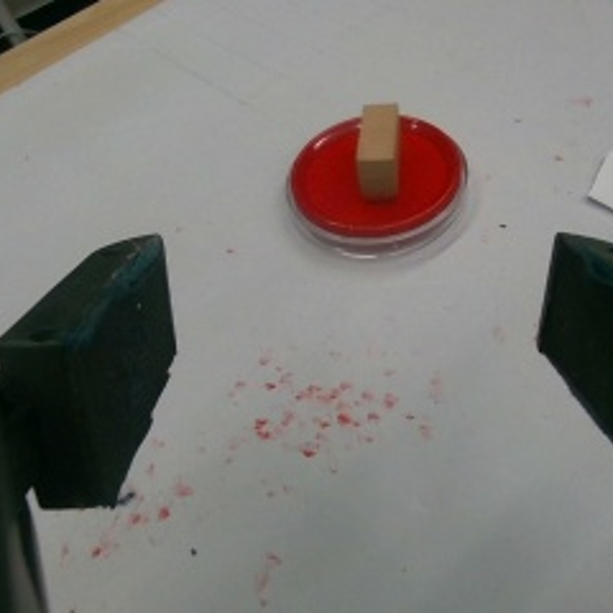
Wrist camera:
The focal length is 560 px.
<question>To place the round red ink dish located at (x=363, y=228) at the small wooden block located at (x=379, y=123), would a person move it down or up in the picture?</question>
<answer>Up.</answer>
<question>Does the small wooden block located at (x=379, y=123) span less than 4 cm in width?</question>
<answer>Yes.</answer>
